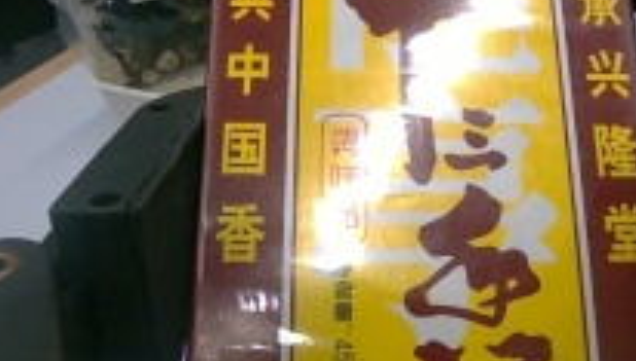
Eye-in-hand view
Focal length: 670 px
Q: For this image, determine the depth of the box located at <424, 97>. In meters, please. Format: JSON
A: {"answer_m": 0.080}
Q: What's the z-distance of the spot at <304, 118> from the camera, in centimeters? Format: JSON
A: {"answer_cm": 8.0}
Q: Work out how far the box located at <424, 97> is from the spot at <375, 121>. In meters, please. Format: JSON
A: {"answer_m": 0.007}
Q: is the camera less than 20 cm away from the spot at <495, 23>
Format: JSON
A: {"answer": true}
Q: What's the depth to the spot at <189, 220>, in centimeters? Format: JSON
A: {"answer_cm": 7.5}
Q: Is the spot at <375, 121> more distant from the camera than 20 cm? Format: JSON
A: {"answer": false}
